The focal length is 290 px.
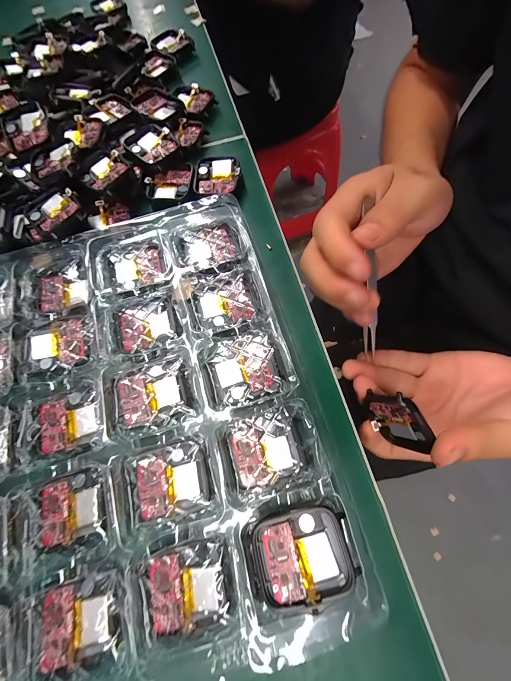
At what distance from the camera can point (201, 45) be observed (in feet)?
1.071

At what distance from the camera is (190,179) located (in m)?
0.242

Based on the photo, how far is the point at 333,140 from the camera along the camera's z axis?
80.9 centimetres

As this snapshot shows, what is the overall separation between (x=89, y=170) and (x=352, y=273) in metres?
0.221

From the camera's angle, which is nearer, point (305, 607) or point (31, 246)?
point (305, 607)

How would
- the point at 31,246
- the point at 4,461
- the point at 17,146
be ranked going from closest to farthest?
1. the point at 4,461
2. the point at 31,246
3. the point at 17,146

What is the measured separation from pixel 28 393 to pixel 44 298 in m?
0.072

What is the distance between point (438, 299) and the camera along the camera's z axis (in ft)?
1.123

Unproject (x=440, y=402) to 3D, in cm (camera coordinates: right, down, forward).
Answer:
(14.2, 4.7, 22.3)

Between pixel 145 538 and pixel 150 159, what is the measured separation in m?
0.270

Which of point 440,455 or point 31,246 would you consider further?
point 31,246

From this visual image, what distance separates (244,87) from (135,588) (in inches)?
30.08

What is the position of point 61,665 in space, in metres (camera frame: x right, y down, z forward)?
(-0.090, 0.152, 0.136)

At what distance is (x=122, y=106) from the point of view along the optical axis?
275 mm

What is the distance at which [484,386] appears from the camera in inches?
8.53

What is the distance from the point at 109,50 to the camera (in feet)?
0.989

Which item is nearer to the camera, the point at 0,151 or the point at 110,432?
the point at 110,432

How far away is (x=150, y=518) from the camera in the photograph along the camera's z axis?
15.5 cm

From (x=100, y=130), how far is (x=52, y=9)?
1.156 ft

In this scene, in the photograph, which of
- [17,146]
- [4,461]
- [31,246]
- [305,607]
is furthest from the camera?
[17,146]

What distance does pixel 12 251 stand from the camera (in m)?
0.207

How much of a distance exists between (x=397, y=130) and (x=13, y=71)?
15.83 inches

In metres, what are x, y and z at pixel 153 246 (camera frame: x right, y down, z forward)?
(-0.076, -0.071, 0.217)
